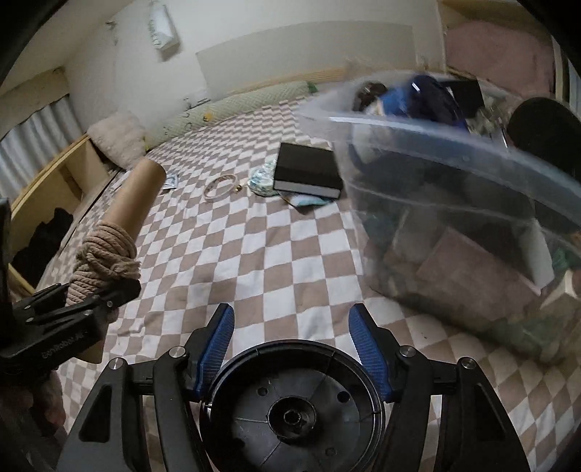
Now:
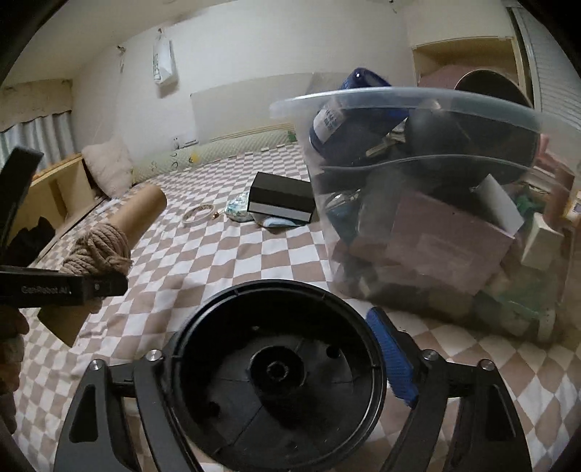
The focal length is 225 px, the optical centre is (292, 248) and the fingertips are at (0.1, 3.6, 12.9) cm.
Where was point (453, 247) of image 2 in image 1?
[482, 285]
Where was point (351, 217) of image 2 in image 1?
[385, 226]
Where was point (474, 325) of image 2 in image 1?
[487, 338]
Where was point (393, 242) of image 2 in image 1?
[425, 266]
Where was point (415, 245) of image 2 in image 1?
[446, 274]
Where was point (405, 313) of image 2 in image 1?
[428, 318]
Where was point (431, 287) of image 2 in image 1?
[455, 306]
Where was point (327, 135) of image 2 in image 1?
[370, 158]
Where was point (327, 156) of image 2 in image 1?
[364, 171]
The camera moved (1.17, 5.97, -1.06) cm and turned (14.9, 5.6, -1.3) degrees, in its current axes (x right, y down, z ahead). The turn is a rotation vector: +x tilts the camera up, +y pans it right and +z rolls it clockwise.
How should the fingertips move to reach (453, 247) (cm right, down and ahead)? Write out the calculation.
Same point in image 1: (482, 285)
Lens distortion: too large to triangulate
Depth by eye ≈ 12.3 cm
Right of the camera ≈ 10.9 cm
Down from the camera ≈ -0.1 cm
From the fingertips = (right, down, depth) - fingertips = (10.9, -0.1, 12.3) - (0.1, 3.6, 12.9) = (10.8, -3.7, -0.6) cm
Between the fingers? no
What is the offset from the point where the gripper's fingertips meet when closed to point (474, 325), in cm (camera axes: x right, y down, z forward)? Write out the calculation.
Same point in image 1: (487, 338)
Lens distortion: too large to triangulate
Depth by eye ≈ 13.7 cm
Right of the camera ≈ 15.6 cm
Down from the camera ≈ 6.5 cm
From the fingertips = (right, down, depth) - fingertips = (15.6, 6.5, 13.7) - (0.1, 3.6, 12.9) = (15.5, 2.9, 0.8) cm
Between the fingers? no
